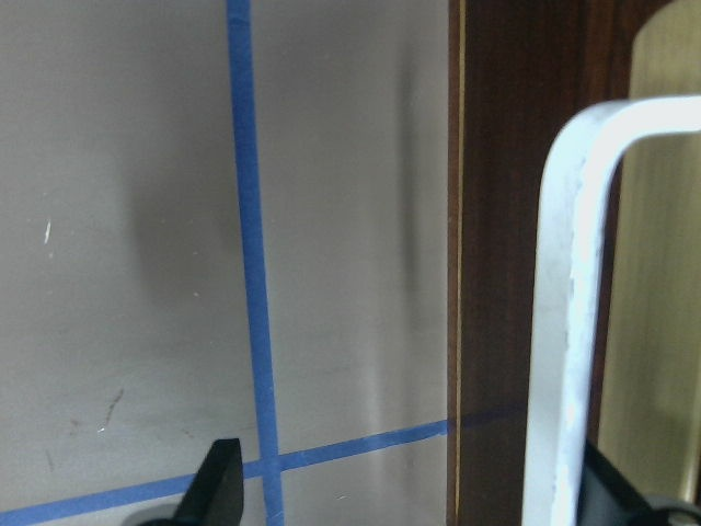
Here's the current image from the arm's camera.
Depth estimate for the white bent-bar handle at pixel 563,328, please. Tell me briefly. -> 131 mm.
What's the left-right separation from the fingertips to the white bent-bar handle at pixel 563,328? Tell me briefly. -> Best guess: 42 mm right.
